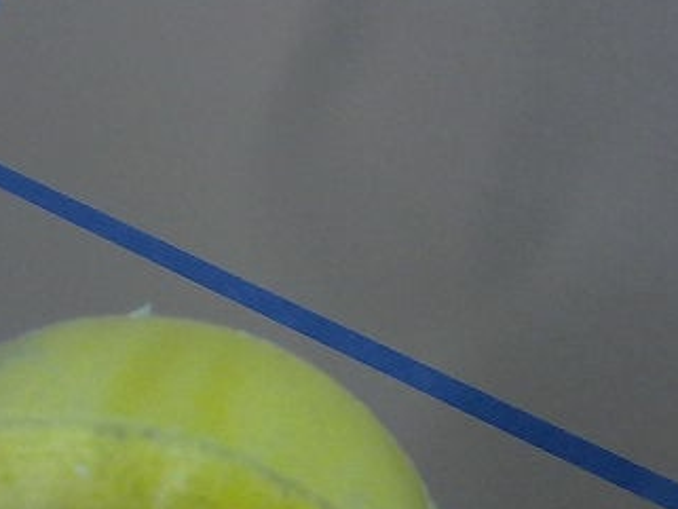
Quick one: depth of the surface at (450, 326) (mm)? Tell me briefly. From where the picture was taken, the surface at (450, 326) is about 381 millimetres away.
Quick one: depth of the surface at (319, 402) (mm)? Tell me briefly. From where the picture was taken, the surface at (319, 402) is about 133 millimetres away.
Quick one: depth of the surface at (11, 425) (mm)? Tell me briefly. From where the picture was taken, the surface at (11, 425) is about 101 millimetres away.
Quick one: depth of the surface at (569, 231) (mm)? Tell me briefly. From where the picture was taken, the surface at (569, 231) is about 372 millimetres away.
Quick one: depth of the surface at (224, 224) (mm)? Tell me briefly. From where the picture was taken, the surface at (224, 224) is about 413 millimetres away.
Quick one: depth of the surface at (377, 161) (mm)? Tell me briefly. From where the picture was taken, the surface at (377, 161) is about 397 millimetres away.
Can you tell how far the surface at (617, 436) is from the camera (mm)? Tell me briefly. The range from the camera to the surface at (617, 436) is 359 millimetres.
